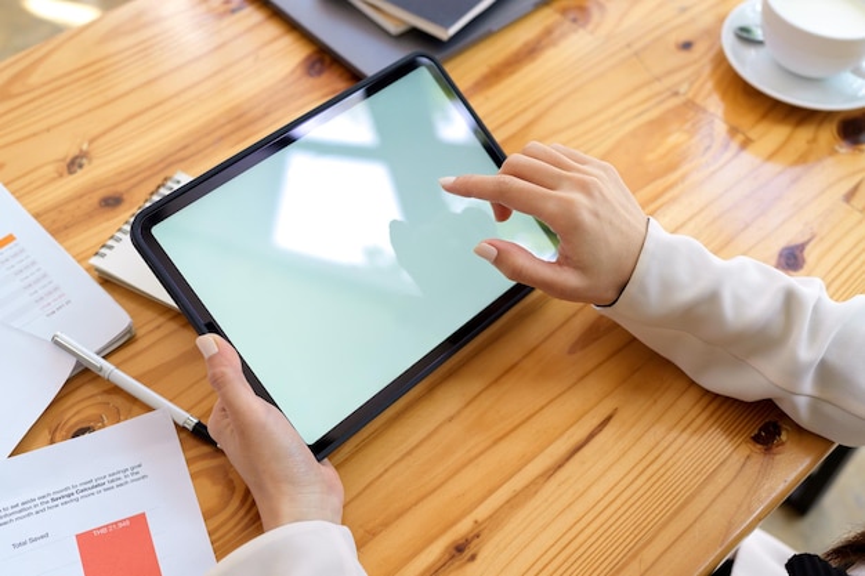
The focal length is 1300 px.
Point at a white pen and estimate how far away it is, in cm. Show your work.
Location: (131, 386)
Endpoints: (53, 336), (217, 445)
Apparent size = sqrt((217 - 53)**2 + (445 - 336)**2) = 197 px
Real size ~ 14.5 cm
Distance from the camera = focal length * real size / apparent size = 1300 * 14.5 / 197 = 95.7 cm
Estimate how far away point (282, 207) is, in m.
0.96
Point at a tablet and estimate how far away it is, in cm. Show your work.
Location: (343, 249)
Endpoints: (231, 340), (488, 133)
Apparent size = sqrt((488 - 231)**2 + (340 - 133)**2) = 330 px
Real size ~ 24.4 cm
Distance from the camera = focal length * real size / apparent size = 1300 * 24.4 / 330 = 96.1 cm
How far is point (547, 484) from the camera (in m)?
0.93
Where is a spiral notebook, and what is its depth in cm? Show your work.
Location: (129, 257)
Endpoints: (123, 285), (178, 170)
Apparent size = sqrt((178 - 123)**2 + (285 - 170)**2) = 127 px
Real size ~ 9.9 cm
Distance from the camera = focal length * real size / apparent size = 1300 * 9.9 / 127 = 101.3 cm
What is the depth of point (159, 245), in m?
0.91
